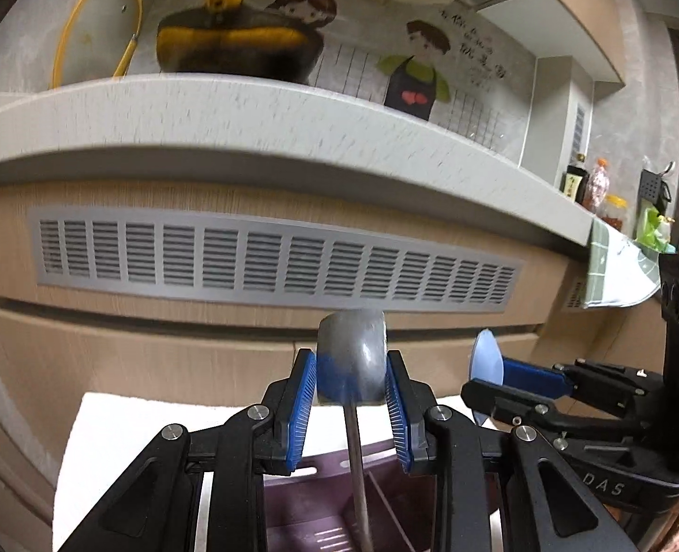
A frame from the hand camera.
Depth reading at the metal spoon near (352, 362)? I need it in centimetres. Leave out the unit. 11.2
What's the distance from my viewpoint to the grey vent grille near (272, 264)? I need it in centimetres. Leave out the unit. 24.9
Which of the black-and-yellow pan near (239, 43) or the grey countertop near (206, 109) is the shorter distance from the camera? grey countertop
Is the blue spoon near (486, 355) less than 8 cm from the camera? Nope
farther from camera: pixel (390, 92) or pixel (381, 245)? pixel (390, 92)
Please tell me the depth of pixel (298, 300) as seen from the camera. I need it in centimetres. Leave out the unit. 27.0
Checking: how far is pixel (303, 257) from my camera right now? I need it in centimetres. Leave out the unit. 25.4
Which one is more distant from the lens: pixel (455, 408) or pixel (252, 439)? pixel (455, 408)
